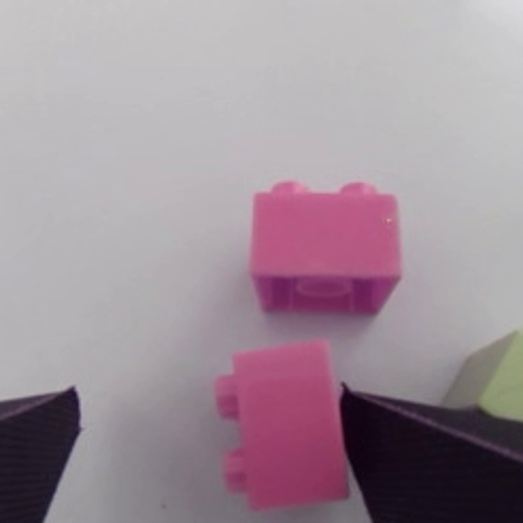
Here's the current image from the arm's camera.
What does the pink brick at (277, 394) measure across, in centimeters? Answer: About 1.9cm, judging by the image.
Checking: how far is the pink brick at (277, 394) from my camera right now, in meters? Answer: It's roughly 0.090m from the lens.
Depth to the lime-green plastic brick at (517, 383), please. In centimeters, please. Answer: It's roughly 8.0cm from the lens.
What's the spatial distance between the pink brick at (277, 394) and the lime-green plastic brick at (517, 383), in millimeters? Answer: Estimated: 49mm.
